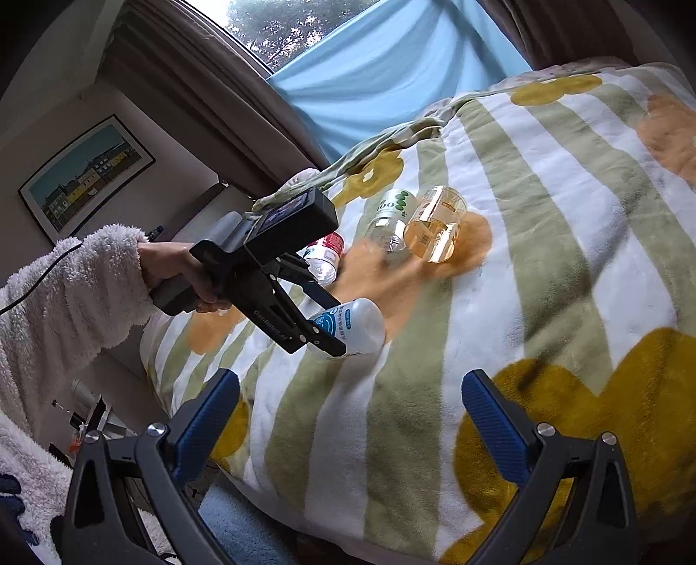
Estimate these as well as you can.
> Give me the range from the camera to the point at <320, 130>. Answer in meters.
1.163 meters
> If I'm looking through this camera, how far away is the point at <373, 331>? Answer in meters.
0.265 meters
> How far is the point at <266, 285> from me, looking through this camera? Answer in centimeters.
22.3 centimeters
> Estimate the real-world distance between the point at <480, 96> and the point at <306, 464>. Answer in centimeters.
87.1 centimeters
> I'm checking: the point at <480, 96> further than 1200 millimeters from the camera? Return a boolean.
false
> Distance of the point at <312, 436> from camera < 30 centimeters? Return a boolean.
true
